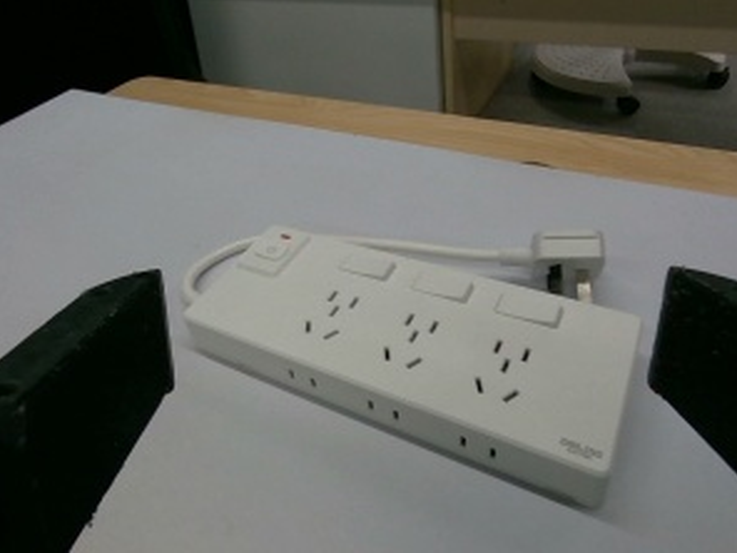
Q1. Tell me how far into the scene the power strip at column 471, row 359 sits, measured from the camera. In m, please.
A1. 0.240

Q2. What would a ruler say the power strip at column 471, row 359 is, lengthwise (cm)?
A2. 21.0

